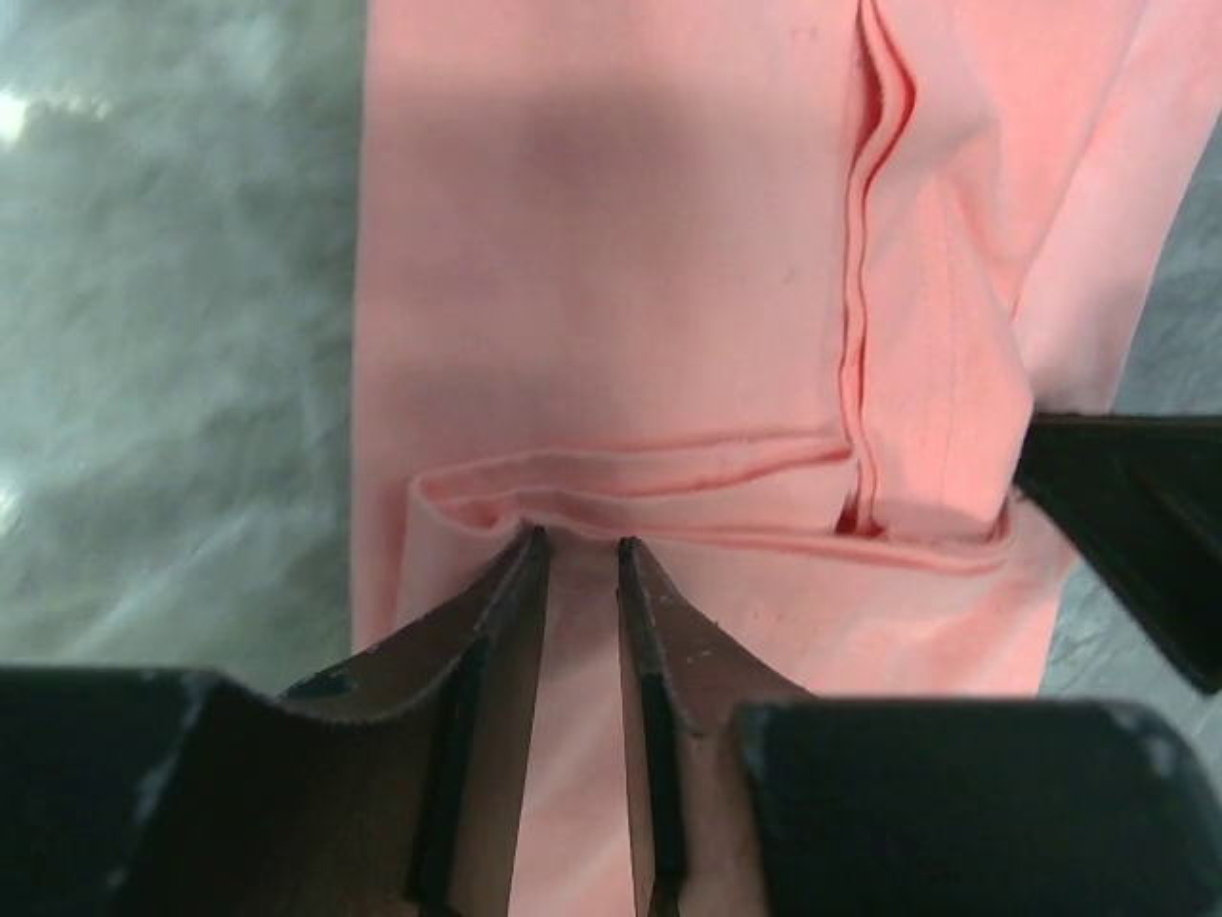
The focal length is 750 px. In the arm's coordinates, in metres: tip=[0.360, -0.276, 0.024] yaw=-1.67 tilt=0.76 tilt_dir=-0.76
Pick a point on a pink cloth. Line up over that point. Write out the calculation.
Pink cloth: at (732, 277)
Where the gripper would land: (569, 545)
Gap right in the picture ≈ 0.035 m
Gap up in the picture ≈ 0.052 m
Picture right, in the arm's axes = (cos(yaw), sin(yaw)) = (cos(-1.67), sin(-1.67)) = (-0.099, -0.995)
Picture up, in the arm's axes = (-sin(yaw), cos(yaw)) = (0.995, -0.099)
Move = gap right × picture right + gap up × picture up = 0.035 × (-0.099, -0.995) + 0.052 × (0.995, -0.099) = (0.048, -0.040) m
Target = tip + move = (0.360, -0.276) + (0.048, -0.040) = (0.408, -0.316) m
Distance to move = √(0.048² + (-0.040)²) = 0.062 m
Lined up to begin with (within 0.02 m)? 0.062 ≥ 0.02, so no
